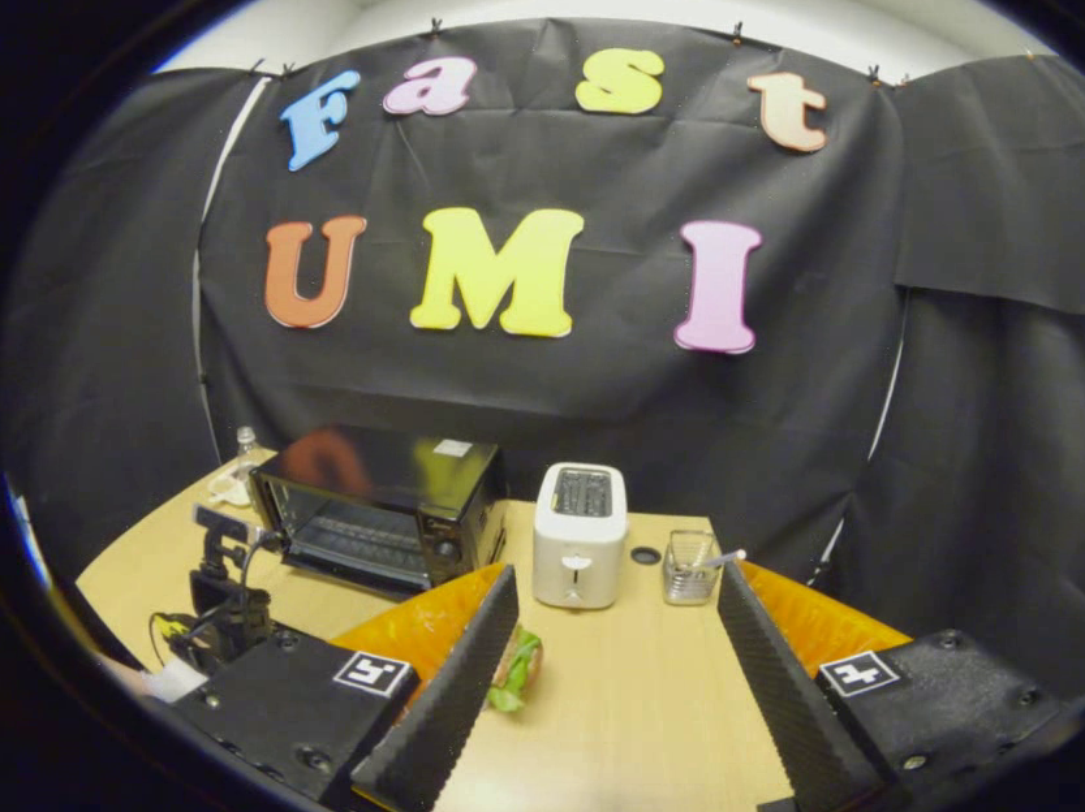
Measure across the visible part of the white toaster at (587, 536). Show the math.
True size ~ 11.5 cm
Edges: (534, 536), (624, 536)
Apparent size = 624 - 534 = 90 px
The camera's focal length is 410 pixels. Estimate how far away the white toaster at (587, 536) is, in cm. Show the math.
Depth = focal length * true size / apparent size = 410 * 11.5 / 90 = 52.4 cm
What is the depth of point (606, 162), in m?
0.714
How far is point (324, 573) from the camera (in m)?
0.472
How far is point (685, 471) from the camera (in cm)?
88.7
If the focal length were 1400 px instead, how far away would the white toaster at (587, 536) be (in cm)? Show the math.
Depth = focal length * true size / apparent size = 1400 * 11.5 / 90 = 178.9 cm
